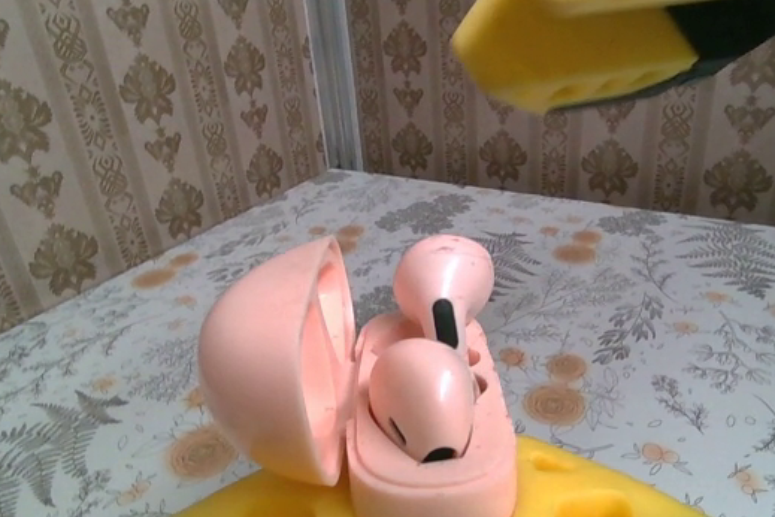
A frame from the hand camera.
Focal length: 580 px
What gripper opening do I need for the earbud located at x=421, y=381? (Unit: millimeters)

12 mm.

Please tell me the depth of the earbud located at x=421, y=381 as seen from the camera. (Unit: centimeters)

6.5 cm.

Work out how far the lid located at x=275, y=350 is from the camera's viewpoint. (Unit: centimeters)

6.1 cm.

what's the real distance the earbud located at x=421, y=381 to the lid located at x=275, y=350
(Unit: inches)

0.7 in.

